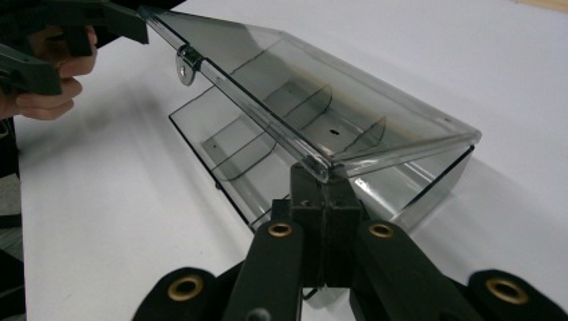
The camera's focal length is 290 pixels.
> I need to know: is the spot at (327, 163) over 0.041 m from the camera?
Yes.
> I need to know: is the spot at (335, 258) over 0.1 m from the camera?
No.
> I need to know: is the spot at (190, 183) over 0.2 m from the camera?
Yes.
> I need to know: is the spot at (335, 22) over 0.1 m from the camera?
Yes.
> I need to know: is the spot at (535, 141) over 0.09 m from the camera?
Yes.
> I need to know: is the spot at (248, 181) over 0.1 m from the camera?
Yes.
> Estimate the camera's range to the spot at (111, 92). In metres, please. Leave out the unit.
0.371
> Determine the distance from the spot at (327, 163) to the spot at (535, 141). In metres, please. Leave out the unit.
0.195
